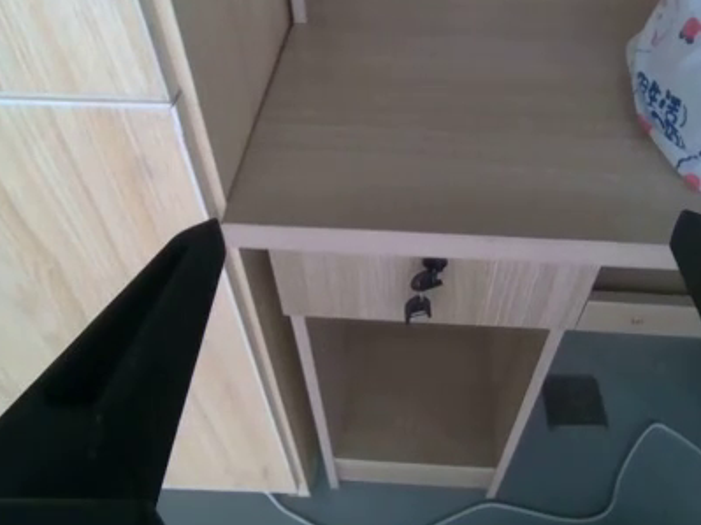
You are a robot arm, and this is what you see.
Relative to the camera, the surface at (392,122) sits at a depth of 0.560 meters.
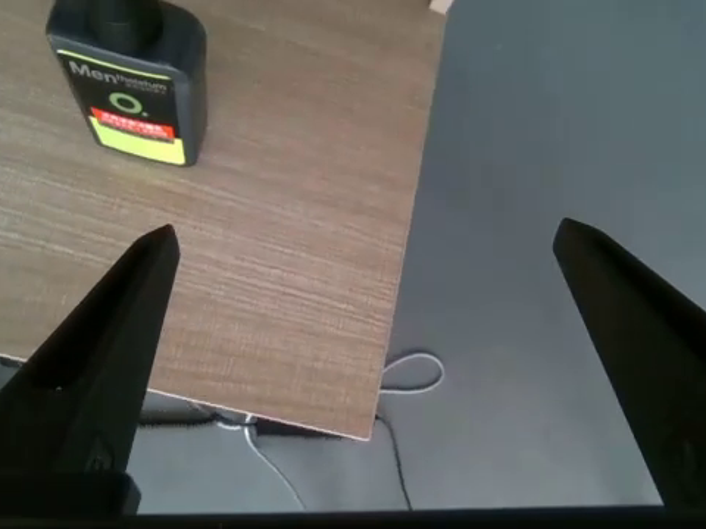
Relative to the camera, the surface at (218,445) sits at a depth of 0.934 meters.
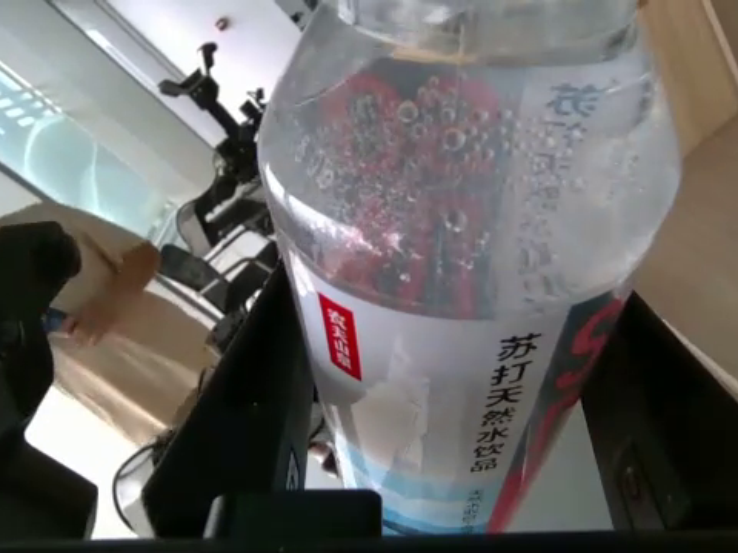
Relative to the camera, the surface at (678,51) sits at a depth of 0.670 meters.
